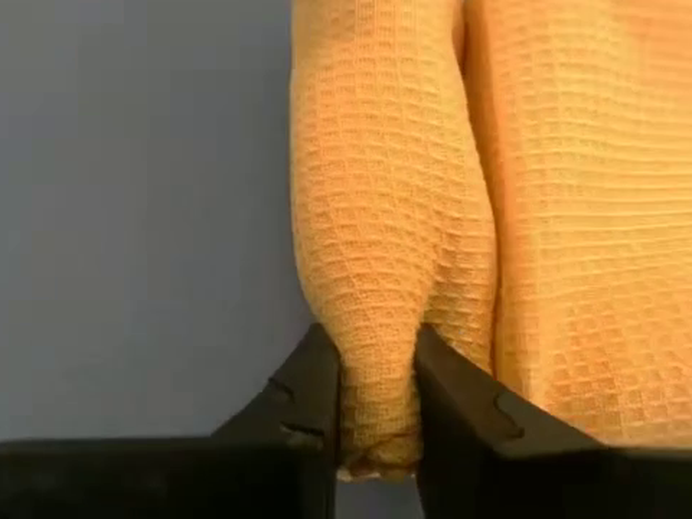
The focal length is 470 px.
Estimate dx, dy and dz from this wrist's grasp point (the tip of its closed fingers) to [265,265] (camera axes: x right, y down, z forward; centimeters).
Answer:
(-2.7, -1.8, 0.3)

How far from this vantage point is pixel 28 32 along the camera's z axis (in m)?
0.134

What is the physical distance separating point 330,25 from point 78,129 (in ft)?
0.244

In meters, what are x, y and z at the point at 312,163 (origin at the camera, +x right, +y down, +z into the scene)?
(-0.007, -0.020, 0.098)

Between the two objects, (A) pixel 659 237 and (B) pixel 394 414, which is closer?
(B) pixel 394 414

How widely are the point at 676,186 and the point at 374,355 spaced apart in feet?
0.300

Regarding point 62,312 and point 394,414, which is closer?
point 394,414

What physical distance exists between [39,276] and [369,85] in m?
0.092

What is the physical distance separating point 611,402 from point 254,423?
0.261ft

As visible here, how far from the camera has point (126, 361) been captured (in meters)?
0.107

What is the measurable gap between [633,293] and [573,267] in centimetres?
1.7

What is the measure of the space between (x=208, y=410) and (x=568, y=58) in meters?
0.119

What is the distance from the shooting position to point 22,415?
0.104 m

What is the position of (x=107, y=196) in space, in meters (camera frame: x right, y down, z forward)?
(-0.062, -0.016, 0.119)

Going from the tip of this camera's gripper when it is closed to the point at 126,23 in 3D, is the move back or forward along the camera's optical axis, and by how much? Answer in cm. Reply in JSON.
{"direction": "forward", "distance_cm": 2.4}

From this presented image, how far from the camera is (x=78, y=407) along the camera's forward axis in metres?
0.104

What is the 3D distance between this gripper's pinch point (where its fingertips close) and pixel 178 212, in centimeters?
5.9

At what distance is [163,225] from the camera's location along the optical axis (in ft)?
0.380

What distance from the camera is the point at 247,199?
11.7 centimetres

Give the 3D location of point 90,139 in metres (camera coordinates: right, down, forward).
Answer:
(-0.069, -0.033, 0.124)

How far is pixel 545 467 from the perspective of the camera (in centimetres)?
4.7

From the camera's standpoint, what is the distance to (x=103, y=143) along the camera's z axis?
0.123 metres

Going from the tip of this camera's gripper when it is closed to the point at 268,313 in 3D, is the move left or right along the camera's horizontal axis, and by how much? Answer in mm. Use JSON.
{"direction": "left", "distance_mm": 26}

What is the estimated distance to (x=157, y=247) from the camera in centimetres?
11.4

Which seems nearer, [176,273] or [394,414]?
[394,414]
